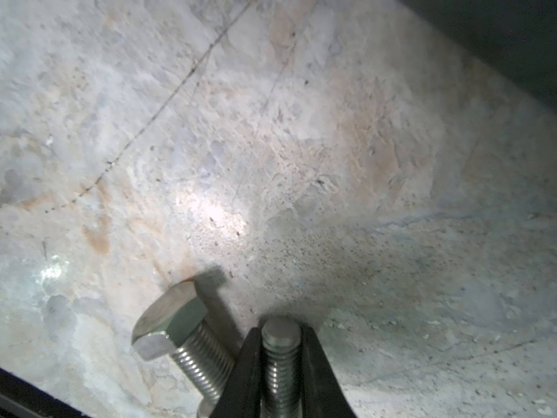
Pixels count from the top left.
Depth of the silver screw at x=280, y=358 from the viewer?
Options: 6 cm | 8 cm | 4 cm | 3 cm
8 cm
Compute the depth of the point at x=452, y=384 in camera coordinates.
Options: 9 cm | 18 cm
9 cm
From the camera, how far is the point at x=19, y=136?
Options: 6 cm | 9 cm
9 cm
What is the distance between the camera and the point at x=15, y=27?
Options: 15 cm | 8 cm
8 cm
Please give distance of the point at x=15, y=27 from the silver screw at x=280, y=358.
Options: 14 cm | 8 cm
14 cm
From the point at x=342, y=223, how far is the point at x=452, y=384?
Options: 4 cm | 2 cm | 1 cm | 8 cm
8 cm
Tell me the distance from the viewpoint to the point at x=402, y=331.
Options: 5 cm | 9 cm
9 cm
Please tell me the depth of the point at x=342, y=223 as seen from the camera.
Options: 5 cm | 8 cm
8 cm
